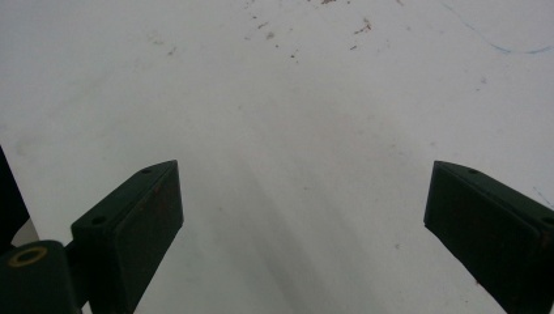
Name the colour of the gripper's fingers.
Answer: The gripper's fingers are black.
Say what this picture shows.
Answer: Two dark gripper fingers are held open over a pale, marked surface with nothing between them.
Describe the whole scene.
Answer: A pale, whitish surface fills most of the view, with small brownish specks scattered near the top and a thin blue line at the upper right. Dark gripper fingers reach in from the lower left and lower right, and no object sits between them.
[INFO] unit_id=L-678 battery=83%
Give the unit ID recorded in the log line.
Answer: The unit ID is L-678.
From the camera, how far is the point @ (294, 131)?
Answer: 17.6 cm.
